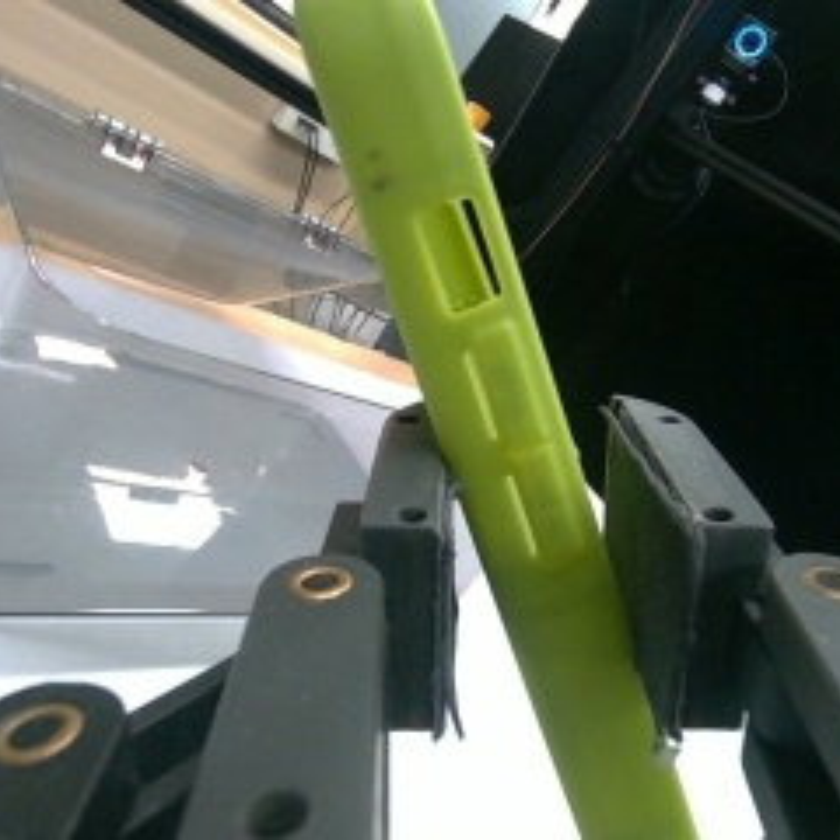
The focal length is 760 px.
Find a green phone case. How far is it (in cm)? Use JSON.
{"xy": [379, 61], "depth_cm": 8.4}
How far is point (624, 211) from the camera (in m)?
1.558
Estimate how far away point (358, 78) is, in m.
0.084
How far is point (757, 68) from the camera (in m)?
1.402
